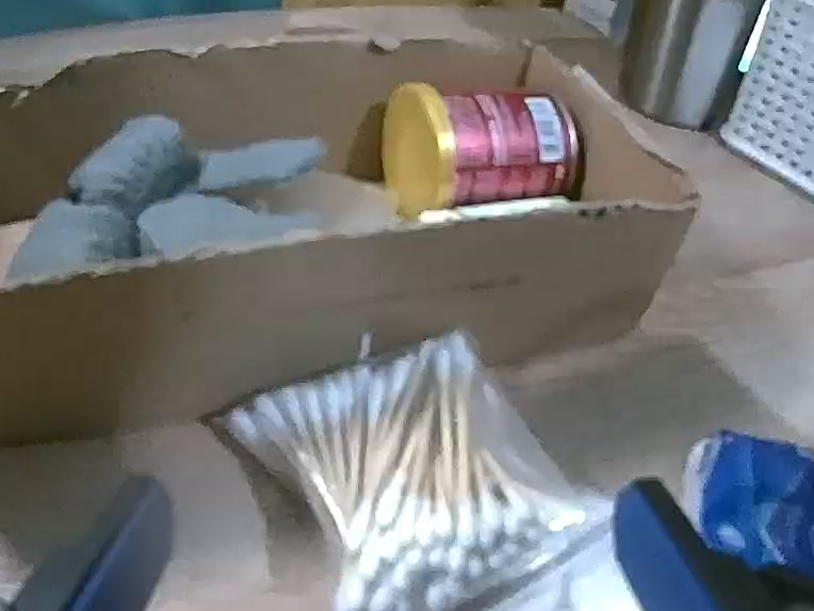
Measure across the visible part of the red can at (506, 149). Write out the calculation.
True span ~ 7.9 cm
Endpoints: (381, 149), (580, 149)
Span in pixels = 580 - 381 = 199 px
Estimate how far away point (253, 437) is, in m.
0.172
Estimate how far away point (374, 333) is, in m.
0.181
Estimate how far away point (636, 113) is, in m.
0.391
